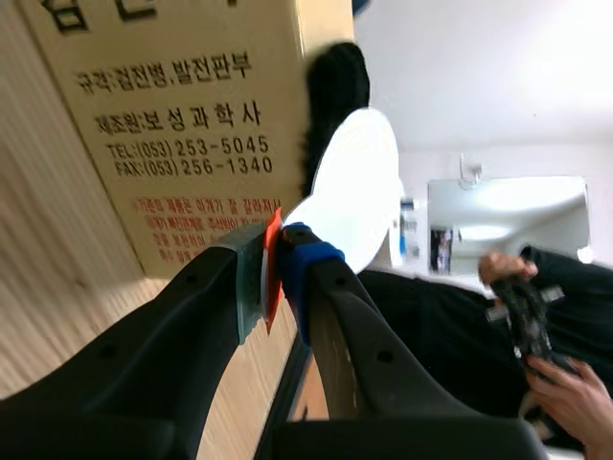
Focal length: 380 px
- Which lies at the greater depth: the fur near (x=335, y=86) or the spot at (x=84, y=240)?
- the spot at (x=84, y=240)
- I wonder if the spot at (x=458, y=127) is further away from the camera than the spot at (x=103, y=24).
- yes
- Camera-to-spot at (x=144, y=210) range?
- 0.165 m
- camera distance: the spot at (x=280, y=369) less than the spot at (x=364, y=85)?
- no
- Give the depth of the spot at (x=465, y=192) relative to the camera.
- 2.459 m
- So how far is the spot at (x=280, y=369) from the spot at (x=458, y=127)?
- 2.043 m
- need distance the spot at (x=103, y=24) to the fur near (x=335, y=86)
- 0.080 m
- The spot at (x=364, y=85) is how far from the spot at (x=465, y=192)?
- 2.525 m
